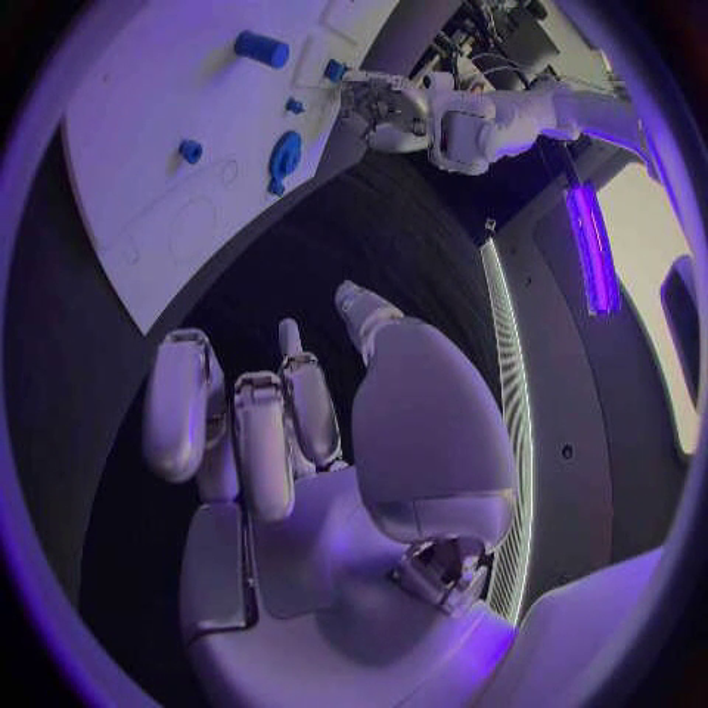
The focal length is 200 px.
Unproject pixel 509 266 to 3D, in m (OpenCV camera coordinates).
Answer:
(1.754, -0.765, 1.670)

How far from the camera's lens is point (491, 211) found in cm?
190.9

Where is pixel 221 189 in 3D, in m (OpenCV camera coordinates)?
(-0.137, -0.143, 0.162)

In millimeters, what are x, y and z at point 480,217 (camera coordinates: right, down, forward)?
(1695, -1407, 2008)

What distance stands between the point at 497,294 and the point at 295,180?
84.91 inches

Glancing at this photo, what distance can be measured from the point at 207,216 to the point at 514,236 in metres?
2.827

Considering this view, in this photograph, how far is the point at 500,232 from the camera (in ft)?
6.431

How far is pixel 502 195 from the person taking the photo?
68.13 inches

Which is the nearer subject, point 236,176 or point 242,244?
point 236,176

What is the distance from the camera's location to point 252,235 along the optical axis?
0.318 meters

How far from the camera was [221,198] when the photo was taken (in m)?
0.170

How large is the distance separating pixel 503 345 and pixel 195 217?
1.974 meters

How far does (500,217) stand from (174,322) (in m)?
3.123

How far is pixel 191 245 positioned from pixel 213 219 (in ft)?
0.116

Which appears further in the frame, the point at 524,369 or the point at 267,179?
the point at 524,369

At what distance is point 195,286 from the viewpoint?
0.233 metres

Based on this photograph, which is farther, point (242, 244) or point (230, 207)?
point (242, 244)

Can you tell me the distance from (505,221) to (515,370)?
1802 millimetres

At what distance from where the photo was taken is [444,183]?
187.9 cm

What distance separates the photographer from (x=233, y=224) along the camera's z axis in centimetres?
22.4

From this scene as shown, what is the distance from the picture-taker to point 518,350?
1.281 m

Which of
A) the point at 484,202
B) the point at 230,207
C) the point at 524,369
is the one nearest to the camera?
the point at 230,207

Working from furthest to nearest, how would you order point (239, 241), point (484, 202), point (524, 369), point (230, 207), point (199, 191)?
1. point (484, 202)
2. point (524, 369)
3. point (239, 241)
4. point (230, 207)
5. point (199, 191)
